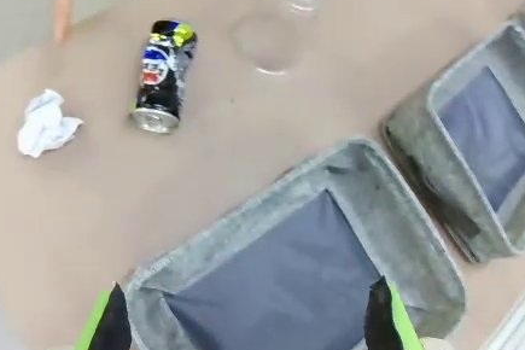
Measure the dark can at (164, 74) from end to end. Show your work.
Physical span ~ 11.5 cm
Opposite edges: (152, 130), (176, 21)
Apparent span = sqrt((176 - 152)**2 + (130 - 21)**2) = 112 px
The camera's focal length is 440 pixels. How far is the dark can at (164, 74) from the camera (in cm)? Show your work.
Distance from the camera = focal length * physical span / apparent span = 440 * 11.5 / 112 = 45.2 cm
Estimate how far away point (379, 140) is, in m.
0.49
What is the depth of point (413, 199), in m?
0.40
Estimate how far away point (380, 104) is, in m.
0.51
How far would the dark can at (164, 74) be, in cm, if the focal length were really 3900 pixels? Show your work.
Distance from the camera = focal length * physical span / apparent span = 3900 * 11.5 / 112 = 400.4 cm
